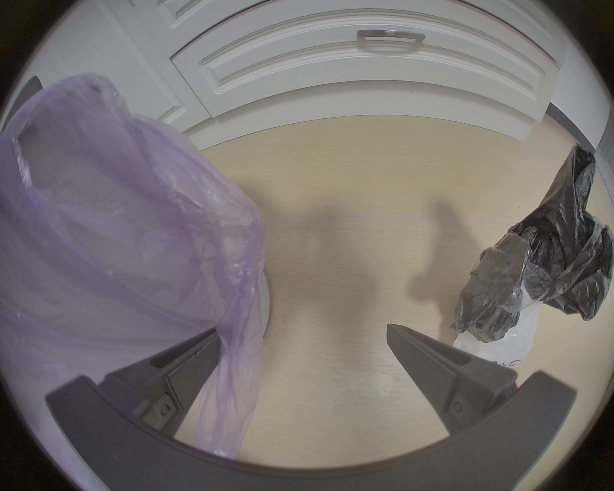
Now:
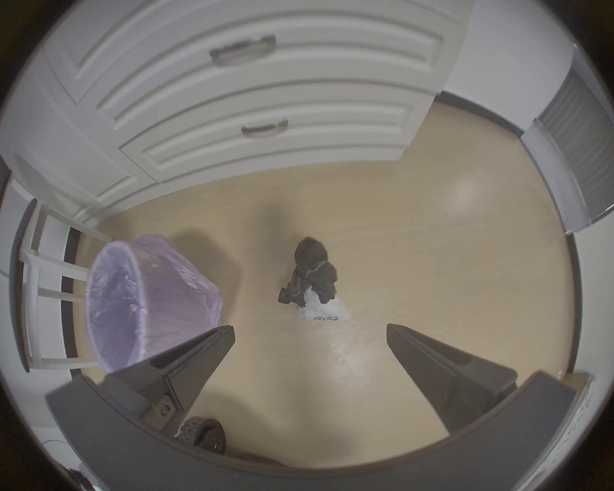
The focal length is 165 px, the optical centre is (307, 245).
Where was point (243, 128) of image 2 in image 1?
[360, 32]
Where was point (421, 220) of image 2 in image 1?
out of view
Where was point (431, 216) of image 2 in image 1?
out of view
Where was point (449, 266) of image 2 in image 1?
out of view
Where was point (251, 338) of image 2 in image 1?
[329, 389]
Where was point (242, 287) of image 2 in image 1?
[328, 279]
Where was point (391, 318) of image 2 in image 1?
out of view
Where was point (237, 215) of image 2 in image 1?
[328, 159]
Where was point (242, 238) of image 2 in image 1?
[336, 191]
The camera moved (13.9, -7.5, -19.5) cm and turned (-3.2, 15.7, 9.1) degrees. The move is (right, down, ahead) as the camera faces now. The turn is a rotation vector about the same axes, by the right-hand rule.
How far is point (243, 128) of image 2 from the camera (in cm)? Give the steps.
Same point in image 1: (360, 32)
Lens distortion: too large to triangulate
Depth by eye: about 31.6 cm
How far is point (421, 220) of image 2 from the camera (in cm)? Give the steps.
Same point in image 1: out of view, so can't triangulate
Depth by eye: about 41.6 cm
